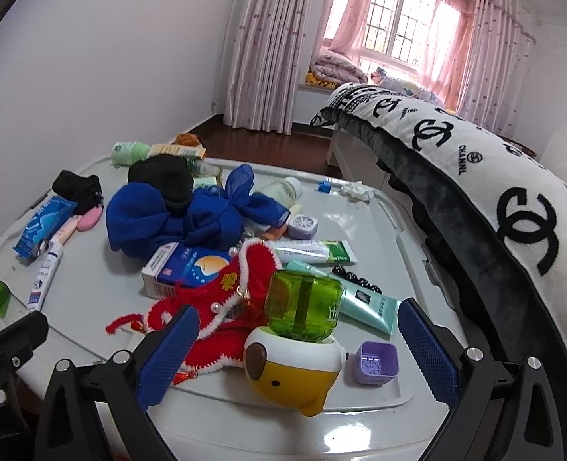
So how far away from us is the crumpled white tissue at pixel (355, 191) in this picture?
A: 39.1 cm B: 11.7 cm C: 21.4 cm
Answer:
A
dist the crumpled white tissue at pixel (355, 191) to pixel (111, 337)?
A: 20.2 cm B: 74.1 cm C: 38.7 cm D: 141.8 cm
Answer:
C
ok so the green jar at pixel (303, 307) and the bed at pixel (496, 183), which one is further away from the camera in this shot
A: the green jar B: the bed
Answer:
B
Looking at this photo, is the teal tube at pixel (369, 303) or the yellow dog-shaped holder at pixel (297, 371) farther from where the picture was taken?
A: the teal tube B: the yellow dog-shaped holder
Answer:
A
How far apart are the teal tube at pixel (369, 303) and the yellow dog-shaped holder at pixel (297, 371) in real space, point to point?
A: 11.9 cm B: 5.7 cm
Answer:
A
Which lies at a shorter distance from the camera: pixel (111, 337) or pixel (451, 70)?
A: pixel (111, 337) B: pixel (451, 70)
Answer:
A
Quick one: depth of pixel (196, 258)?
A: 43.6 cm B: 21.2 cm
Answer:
B
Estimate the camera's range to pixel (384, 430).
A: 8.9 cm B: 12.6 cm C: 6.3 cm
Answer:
B
